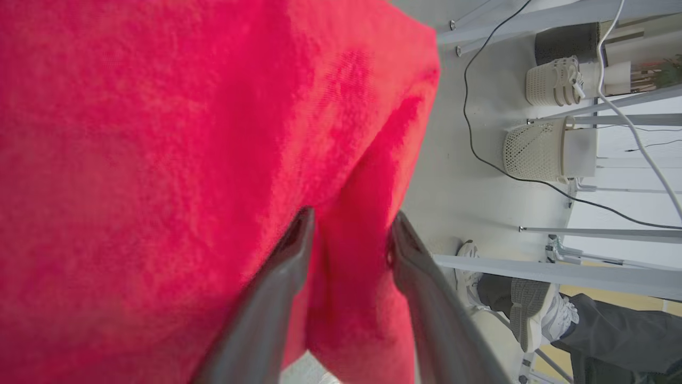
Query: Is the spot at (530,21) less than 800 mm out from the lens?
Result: yep
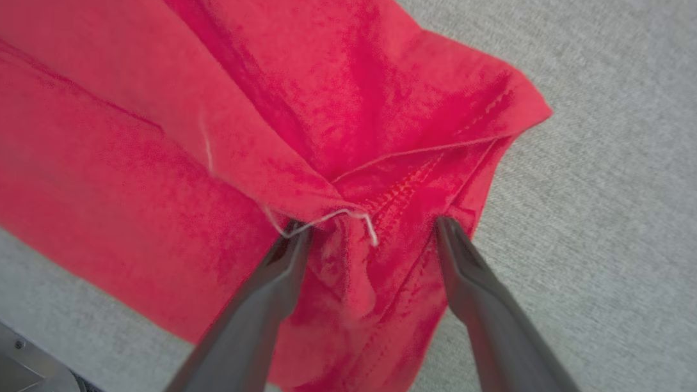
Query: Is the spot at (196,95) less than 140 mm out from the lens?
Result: yep
